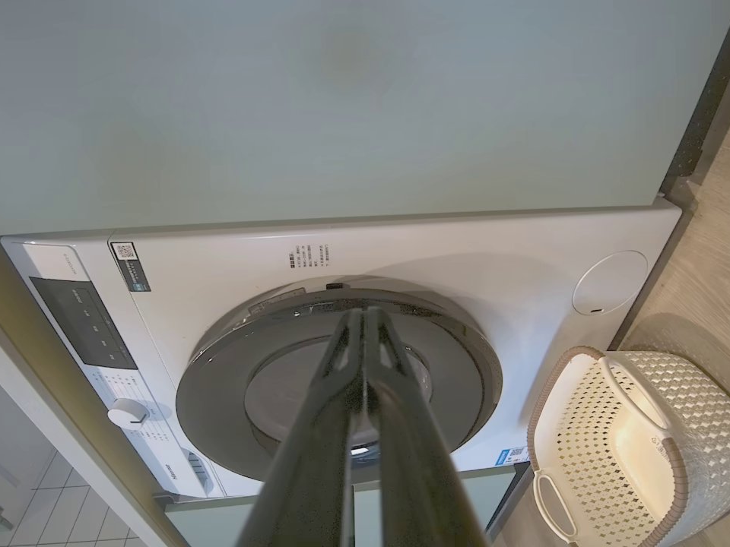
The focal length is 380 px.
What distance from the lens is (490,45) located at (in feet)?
1.06

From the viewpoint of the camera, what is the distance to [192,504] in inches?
28.79

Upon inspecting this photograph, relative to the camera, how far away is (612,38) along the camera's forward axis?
0.33m

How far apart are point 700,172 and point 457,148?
1.123ft

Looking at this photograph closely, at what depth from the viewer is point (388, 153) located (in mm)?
365

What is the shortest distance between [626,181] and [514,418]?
45.3 centimetres

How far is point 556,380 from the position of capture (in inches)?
22.08

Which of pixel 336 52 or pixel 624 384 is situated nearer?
pixel 336 52

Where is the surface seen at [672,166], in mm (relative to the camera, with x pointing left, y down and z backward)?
(-365, -127, -424)

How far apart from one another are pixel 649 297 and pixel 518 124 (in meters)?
0.37

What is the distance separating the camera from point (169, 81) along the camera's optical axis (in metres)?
0.30

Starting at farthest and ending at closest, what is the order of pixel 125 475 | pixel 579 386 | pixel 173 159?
pixel 125 475 > pixel 579 386 > pixel 173 159

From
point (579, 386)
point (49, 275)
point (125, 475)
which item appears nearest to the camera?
point (49, 275)

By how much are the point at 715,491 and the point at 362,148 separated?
0.49 meters

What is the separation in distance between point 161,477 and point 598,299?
0.79 m

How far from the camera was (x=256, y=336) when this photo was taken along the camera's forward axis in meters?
0.43

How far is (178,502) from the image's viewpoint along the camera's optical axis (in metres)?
0.73

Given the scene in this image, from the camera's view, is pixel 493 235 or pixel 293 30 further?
pixel 493 235

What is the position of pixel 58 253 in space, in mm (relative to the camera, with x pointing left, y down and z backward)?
(316, -21, -374)

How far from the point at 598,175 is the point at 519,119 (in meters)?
0.12

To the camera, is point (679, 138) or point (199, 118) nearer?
point (199, 118)

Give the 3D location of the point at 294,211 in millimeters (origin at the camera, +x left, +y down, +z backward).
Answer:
(74, -64, -385)

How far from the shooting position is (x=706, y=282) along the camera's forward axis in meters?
0.45
